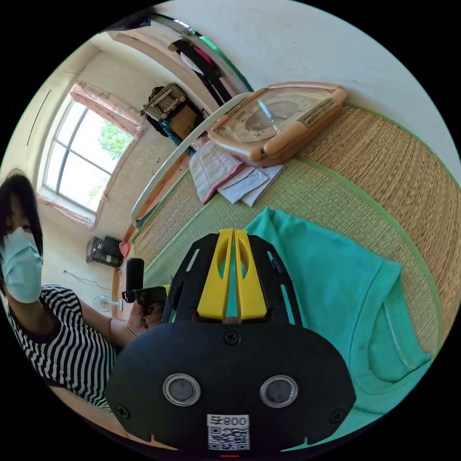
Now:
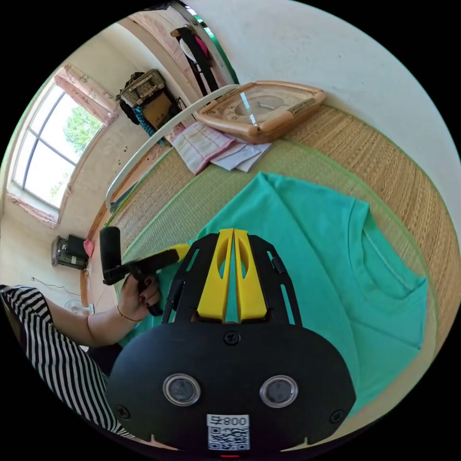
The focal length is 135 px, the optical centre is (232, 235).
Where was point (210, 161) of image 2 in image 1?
[216, 189]
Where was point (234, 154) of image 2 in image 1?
[240, 182]
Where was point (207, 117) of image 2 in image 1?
[216, 137]
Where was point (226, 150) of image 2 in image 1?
[234, 176]
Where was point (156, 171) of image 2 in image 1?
[174, 194]
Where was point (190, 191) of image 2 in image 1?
[197, 223]
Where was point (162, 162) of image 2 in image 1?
[179, 184]
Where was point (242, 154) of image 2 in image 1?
[249, 181]
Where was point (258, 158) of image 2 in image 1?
[266, 187]
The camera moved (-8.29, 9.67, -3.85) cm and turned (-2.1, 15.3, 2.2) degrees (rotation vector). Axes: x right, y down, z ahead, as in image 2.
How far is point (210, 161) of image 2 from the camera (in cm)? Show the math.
Match in image 1: (216, 189)
Lens distortion: too large to triangulate
Estimated depth ≈ 41.1 cm
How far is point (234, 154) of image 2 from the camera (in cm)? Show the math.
Match in image 1: (240, 182)
Lens distortion: too large to triangulate
Estimated depth ≈ 38.6 cm
